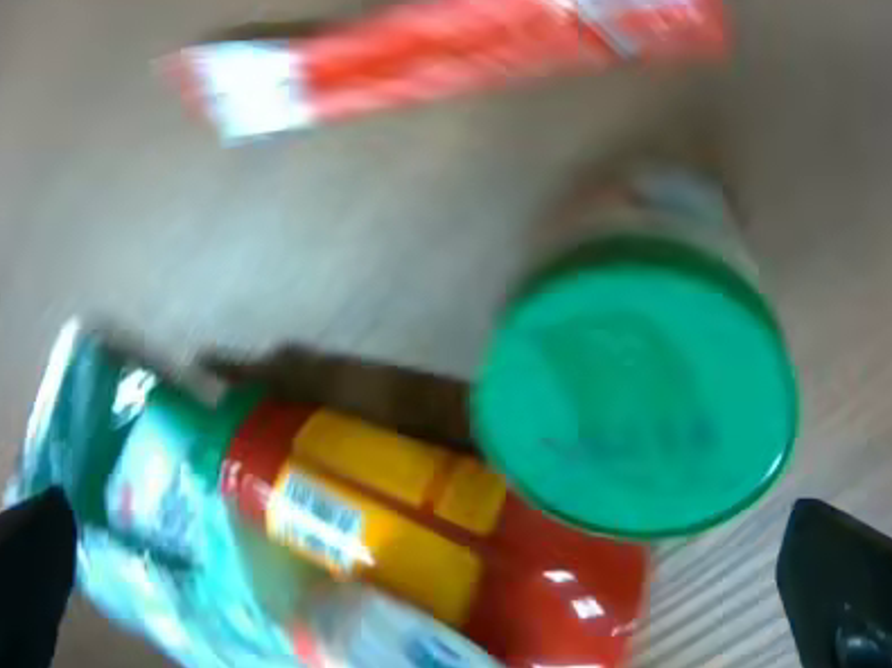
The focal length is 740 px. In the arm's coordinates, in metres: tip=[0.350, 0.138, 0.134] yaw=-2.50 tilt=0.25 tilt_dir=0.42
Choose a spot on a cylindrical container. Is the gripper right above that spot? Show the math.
Cylindrical container: pixel (637, 398)
Where the gripper would land: (490, 359)
Error right in the picture ≈ 0.027 m
Error up in the picture ≈ -0.002 m
Picture right, in the arm's axes = (cos(yaw), sin(yaw)) = (cos(-2.50), sin(-2.50)) = (-0.801, -0.598)
Picture up, in the arm's axes = (-sin(yaw), cos(yaw)) = (0.598, -0.801)
Move = error right × picture right + error up × picture up = 0.027 × (-0.801, -0.598) + (-0.002) × (0.598, -0.801) = (-0.023, -0.015) m
Goal = tip + move = (0.350, 0.138) + (-0.023, -0.015) = (0.327, 0.123) m
Length of the move = √((-0.023)² + (-0.015)²) = 0.027 m
Lined up (within 0.02 m)? 0.027 ≥ 0.02, so no
